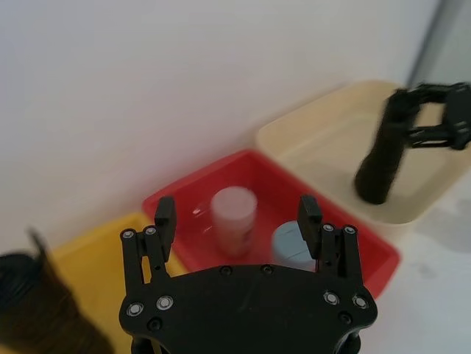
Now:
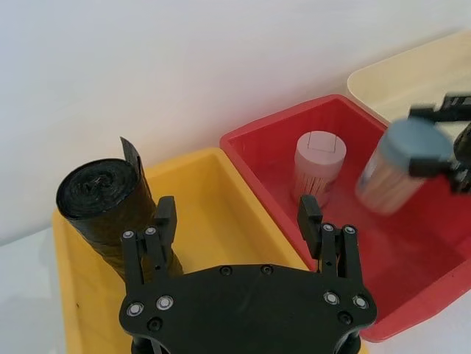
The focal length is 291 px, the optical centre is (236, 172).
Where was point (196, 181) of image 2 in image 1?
[117, 252]
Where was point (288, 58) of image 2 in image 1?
[197, 126]
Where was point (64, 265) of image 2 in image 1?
out of view
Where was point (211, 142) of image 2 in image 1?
[133, 208]
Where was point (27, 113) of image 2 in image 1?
out of view
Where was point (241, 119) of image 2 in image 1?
[159, 184]
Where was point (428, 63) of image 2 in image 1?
[319, 116]
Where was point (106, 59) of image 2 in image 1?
out of view
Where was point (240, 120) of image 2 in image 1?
[159, 184]
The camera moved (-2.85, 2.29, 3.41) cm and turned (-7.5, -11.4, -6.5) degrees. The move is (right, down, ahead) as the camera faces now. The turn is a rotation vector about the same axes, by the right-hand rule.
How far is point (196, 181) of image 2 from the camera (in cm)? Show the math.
In image 1: (117, 252)
Lens distortion: small
With the camera's turn undone = (117, 252) rotated by (7.5, 11.4, 6.5) degrees = (177, 199)
Parallax in x = 177 - 196 = -19 px
Pixels from centre = 177 - 236 = -59 px
Depth = (focal length * move right - pixels from centre * move ahead) / parallax = (291 * (-2.85) - (-59) * 3.41) / (-19) = (-829.35 - (-201.19)) / (-19) = -628.16 / (-19) = 33.1 cm
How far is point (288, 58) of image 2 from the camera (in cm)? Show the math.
In image 1: (197, 126)
Lens distortion: small
With the camera's turn undone = (197, 126) rotated by (7.5, 11.4, 6.5) degrees = (263, 85)
Parallax in y = 85 - 58 = 27 px
Pixels from centre = 85 - 172 = -87 px
Depth = (focal length * move down - pixels from centre * move ahead) / parallax = (291 * 2.29 - (-87) * 3.41) / 27 = (666.39 - (-296.67)) / 27 = 963.06 / 27 = 35.7 cm
